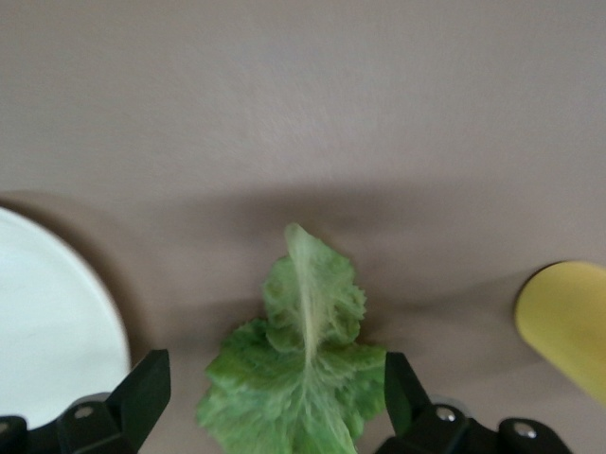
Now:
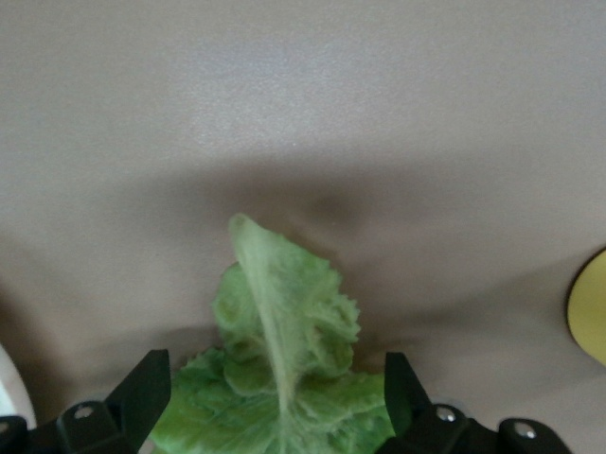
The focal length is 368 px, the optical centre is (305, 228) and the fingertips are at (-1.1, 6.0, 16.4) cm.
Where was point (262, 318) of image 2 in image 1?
[302, 294]
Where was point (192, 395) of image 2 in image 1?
[239, 352]
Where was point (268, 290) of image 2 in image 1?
[308, 276]
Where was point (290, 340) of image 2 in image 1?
[318, 313]
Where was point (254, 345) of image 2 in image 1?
[290, 316]
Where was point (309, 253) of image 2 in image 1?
[336, 253]
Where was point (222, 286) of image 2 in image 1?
[270, 272]
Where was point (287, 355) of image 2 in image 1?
[315, 323]
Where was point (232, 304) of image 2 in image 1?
[277, 285]
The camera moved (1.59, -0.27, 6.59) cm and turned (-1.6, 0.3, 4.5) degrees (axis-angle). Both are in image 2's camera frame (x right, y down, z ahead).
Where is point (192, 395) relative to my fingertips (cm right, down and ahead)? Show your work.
Same point in image 1: (239, 352)
Lens distortion: small
Without the rotation = (239, 352) rotated by (1.6, -0.3, -4.5) degrees = (247, 346)
Shift in x = 247 - 192 = 55 px
Pixels from centre = 247 - 305 = -58 px
Depth = (focal length · move right - pixels from centre · move ahead) / shift = (368 · 1.59 - (-58) · 6.59) / 55 = (585.12 - (-382.22)) / 55 = 967.34 / 55 = 17.6 cm
Right of the camera = (x - centre x) · depth / focal length = (192 - 305) · 17.6 / 368 = -5.4 cm
Down from the camera = (y - centre y) · depth / focal length = (395 - 228) · 17.6 / 368 = 8.0 cm
From the fingertips = (right, down, depth) - fingertips = (-5.4, 8.0, 17.6) - (-1.1, 6.0, 16.4) = (-4.3, 2.0, 1.2) cm
Would the fingertips close on that exact spot? no
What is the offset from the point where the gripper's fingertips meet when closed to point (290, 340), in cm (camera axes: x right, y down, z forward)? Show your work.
Same point in image 1: (318, 313)
Lens distortion: small
Without the rotation = (318, 313) rotated by (1.6, -0.3, -4.5) degrees = (322, 301)
Shift in y = 301 - 340 = -39 px
Pixels from centre = 301 - 228 = 73 px
Depth = (focal length · move down - pixels from centre · move ahead) / shift = (368 · (-0.27) - 73 · 6.59) / (-39) = (-99.36 - 481.07) / (-39) = -580.43 / (-39) = 14.9 cm
Right of the camera = (x - centre x) · depth / focal length = (290 - 305) · 14.9 / 368 = -0.6 cm
Down from the camera = (y - centre y) · depth / focal length = (340 - 228) · 14.9 / 368 = 4.5 cm
From the fingertips = (right, down, depth) - fingertips = (-0.6, 4.5, 14.9) - (-1.1, 6.0, 16.4) = (0.5, -1.5, -1.5) cm
Would the fingertips close on that exact spot? maybe
